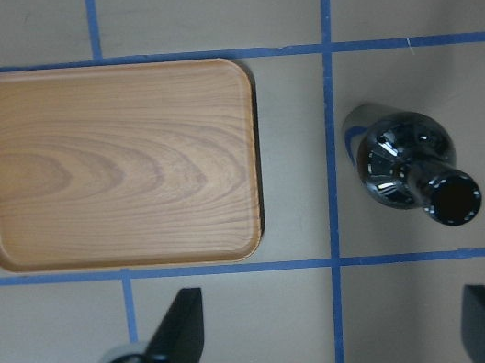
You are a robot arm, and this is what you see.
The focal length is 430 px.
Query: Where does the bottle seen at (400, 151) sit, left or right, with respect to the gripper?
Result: Right.
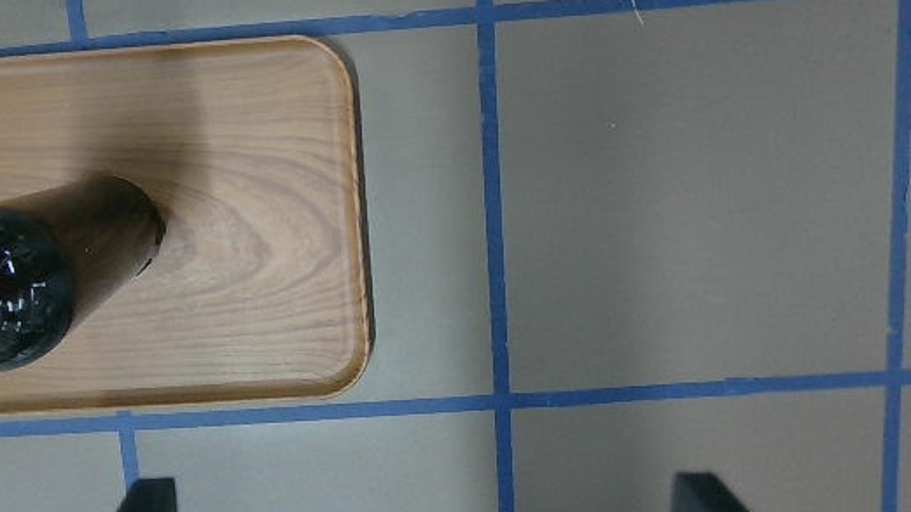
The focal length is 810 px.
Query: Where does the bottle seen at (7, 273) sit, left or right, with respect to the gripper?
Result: Left.
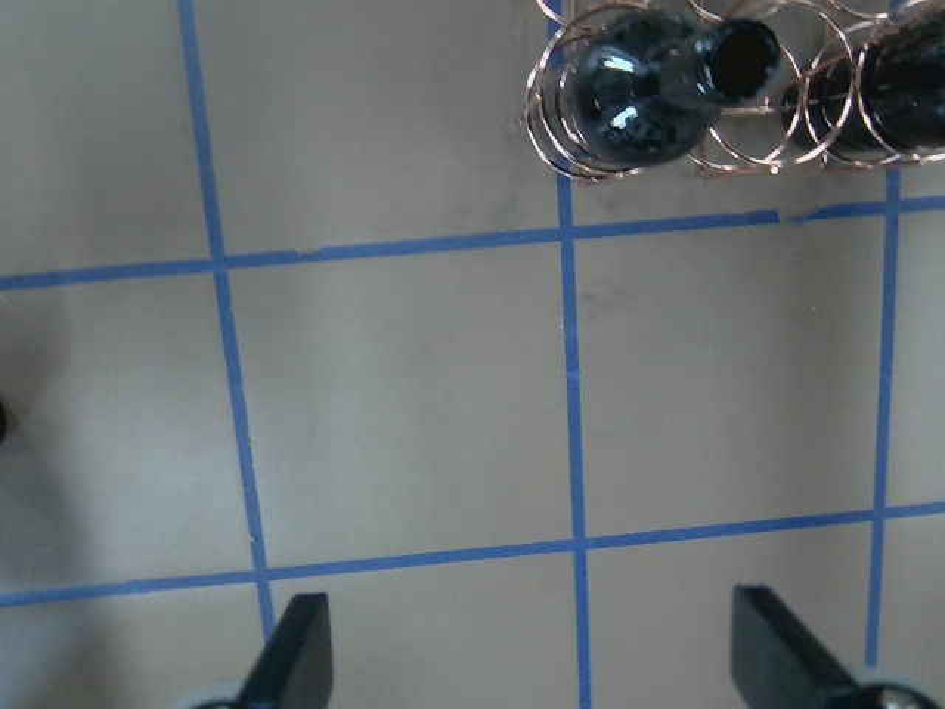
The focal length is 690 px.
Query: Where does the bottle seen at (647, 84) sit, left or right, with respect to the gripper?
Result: Right.
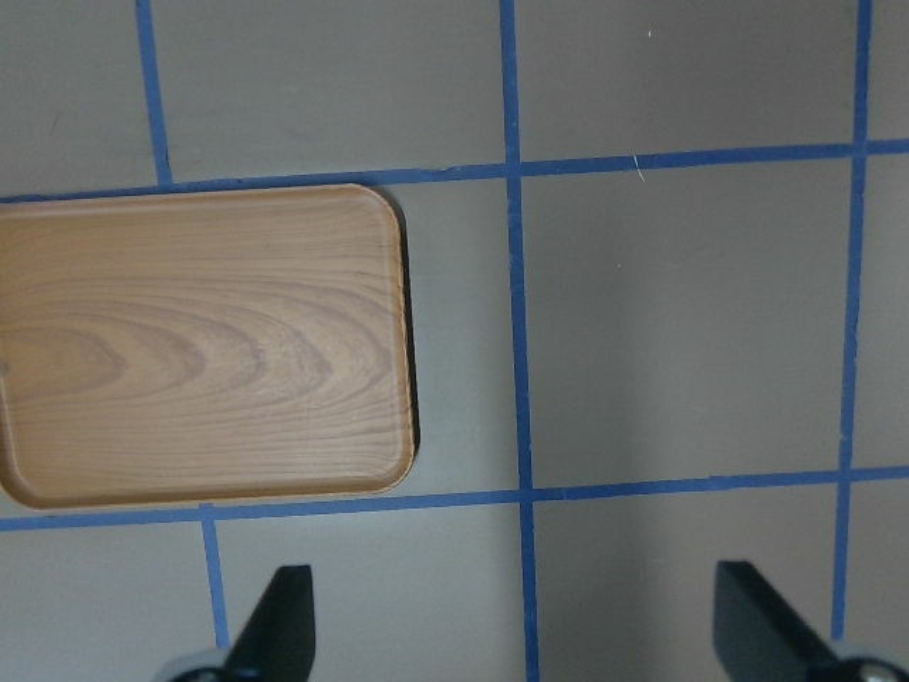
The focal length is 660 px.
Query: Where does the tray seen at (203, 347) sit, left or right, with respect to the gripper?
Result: Left.
